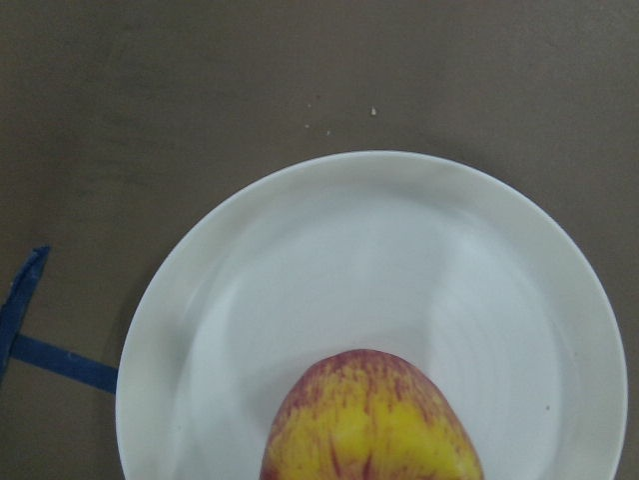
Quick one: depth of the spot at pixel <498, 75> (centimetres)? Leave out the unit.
18.2
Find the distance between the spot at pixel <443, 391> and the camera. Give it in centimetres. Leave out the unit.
18.4
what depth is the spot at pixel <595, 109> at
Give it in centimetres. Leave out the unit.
18.5
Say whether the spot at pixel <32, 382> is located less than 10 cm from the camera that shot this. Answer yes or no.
No
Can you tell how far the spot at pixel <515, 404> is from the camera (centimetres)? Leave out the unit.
18.6
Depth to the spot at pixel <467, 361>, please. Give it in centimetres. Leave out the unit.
18.4
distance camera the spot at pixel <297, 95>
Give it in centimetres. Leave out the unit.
17.8
